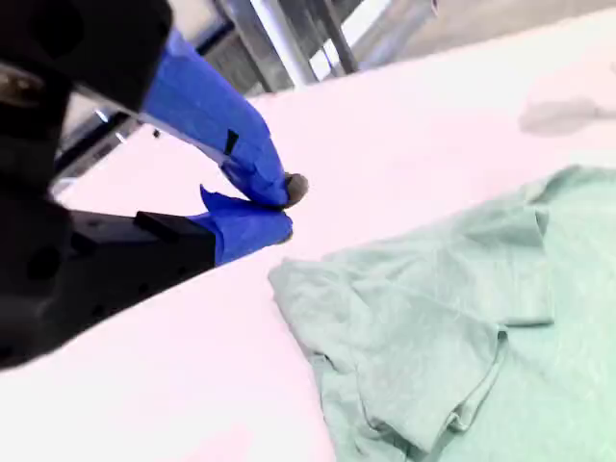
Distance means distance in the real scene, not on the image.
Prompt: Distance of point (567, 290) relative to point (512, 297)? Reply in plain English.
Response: A string stretched from point (512, 297) to point (567, 290) would measure 0.021 m.

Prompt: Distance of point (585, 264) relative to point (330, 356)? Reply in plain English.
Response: A string stretched from point (330, 356) to point (585, 264) would measure 0.120 m.

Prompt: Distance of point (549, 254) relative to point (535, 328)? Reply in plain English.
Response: A string stretched from point (535, 328) to point (549, 254) would measure 0.038 m.

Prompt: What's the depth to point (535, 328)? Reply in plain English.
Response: In camera coordinates, point (535, 328) has a depth of 0.168 m.

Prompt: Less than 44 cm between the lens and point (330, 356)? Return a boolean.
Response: true

